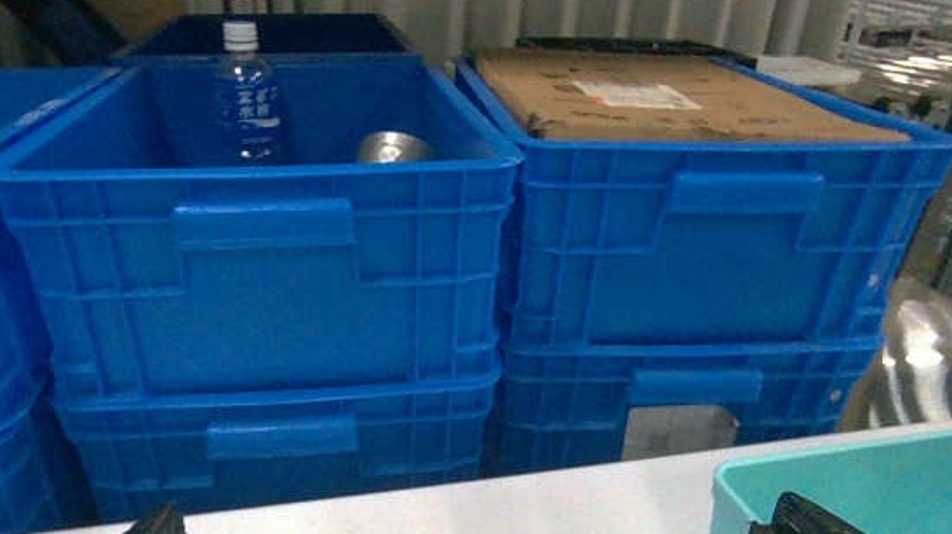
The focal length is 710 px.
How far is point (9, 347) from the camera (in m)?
0.442
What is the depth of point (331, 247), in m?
0.436
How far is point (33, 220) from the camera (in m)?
0.405
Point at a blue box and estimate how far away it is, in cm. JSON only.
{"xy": [190, 275], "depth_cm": 43.5}
